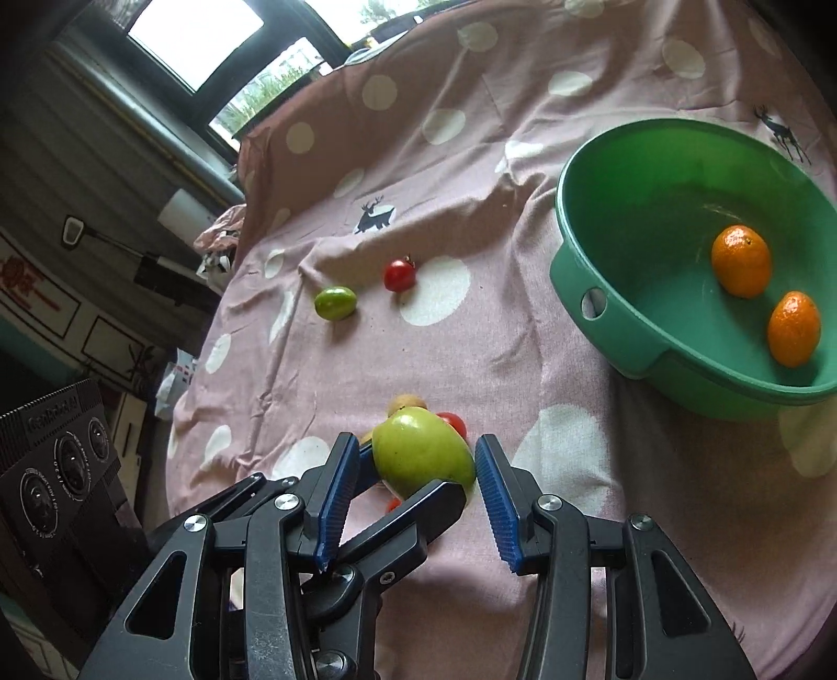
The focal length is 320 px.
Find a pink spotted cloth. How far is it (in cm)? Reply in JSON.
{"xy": [451, 133], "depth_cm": 36.9}
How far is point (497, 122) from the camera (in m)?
0.333
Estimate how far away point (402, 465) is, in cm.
11.5
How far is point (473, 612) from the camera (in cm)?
11.2
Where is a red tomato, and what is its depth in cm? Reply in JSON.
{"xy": [399, 274], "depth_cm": 27.9}
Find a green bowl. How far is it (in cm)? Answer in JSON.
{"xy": [646, 196], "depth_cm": 17.1}
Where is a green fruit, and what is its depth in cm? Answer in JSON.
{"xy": [417, 449], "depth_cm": 11.5}
